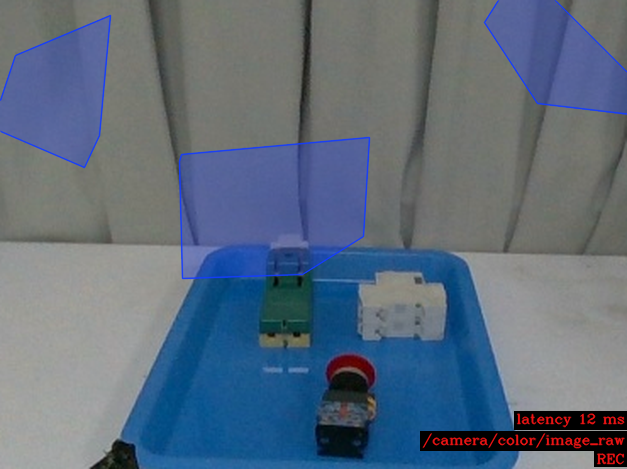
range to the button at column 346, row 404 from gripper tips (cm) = 38.3
